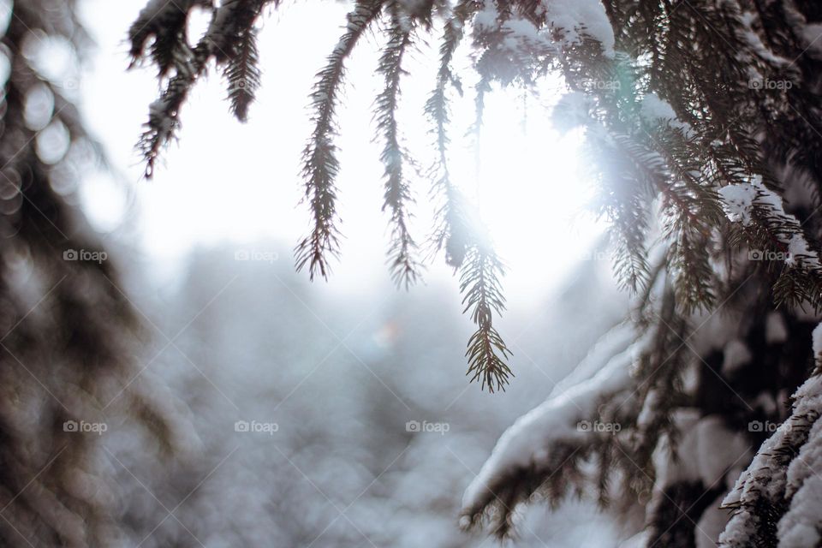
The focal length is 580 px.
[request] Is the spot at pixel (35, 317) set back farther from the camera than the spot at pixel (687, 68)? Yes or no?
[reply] Yes
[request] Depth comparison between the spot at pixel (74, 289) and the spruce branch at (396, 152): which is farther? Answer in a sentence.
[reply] The spot at pixel (74, 289) is the more distant one.
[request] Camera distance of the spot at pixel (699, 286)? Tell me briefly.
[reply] Roughly 54.3 cm from the viewpoint.
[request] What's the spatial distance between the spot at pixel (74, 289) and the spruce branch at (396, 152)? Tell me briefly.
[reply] Best guess: 45.3 cm.
